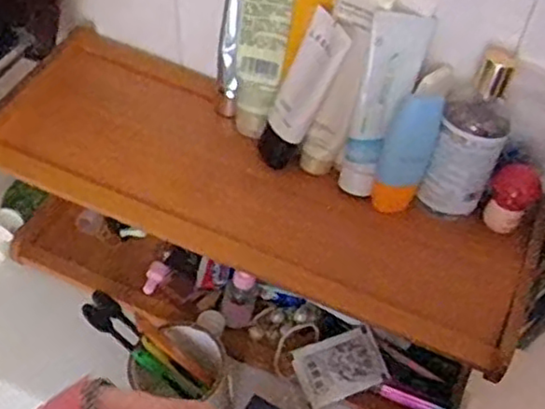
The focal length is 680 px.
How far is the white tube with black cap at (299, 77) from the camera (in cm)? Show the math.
Edges: (337, 20), (268, 167)
Real size ~ 13.7 cm
Size in pixels = sqrt((337 - 268)**2 + (167 - 20)**2) = 162 px
Depth = focal length * real size / size in pixels = 680 * 13.7 / 162 = 57.5 cm
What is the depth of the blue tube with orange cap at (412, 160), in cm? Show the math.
Edges: (426, 94), (386, 213)
Real size ~ 10.2 cm
Size in pixels = sqrt((426 - 386)**2 + (213 - 94)**2) = 126 px
Depth = focal length * real size / size in pixels = 680 * 10.2 / 126 = 55.0 cm
